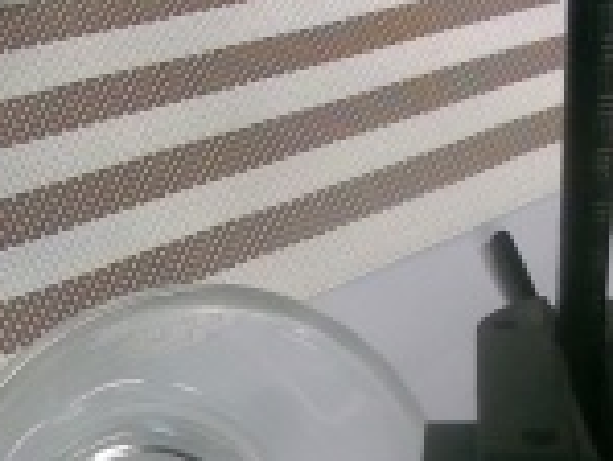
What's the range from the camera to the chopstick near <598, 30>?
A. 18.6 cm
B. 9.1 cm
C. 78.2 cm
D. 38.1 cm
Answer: B
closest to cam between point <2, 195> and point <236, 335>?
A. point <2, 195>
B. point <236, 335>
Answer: B
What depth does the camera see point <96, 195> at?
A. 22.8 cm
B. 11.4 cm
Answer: A
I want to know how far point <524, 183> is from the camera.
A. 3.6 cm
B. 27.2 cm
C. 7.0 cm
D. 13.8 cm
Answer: B
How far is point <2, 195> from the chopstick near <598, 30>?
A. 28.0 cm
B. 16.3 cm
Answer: B
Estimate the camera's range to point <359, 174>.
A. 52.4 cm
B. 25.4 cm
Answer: B
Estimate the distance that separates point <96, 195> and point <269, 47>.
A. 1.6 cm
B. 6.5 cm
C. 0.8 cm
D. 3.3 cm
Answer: B
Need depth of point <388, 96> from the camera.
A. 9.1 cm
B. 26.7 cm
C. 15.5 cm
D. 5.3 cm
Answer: B
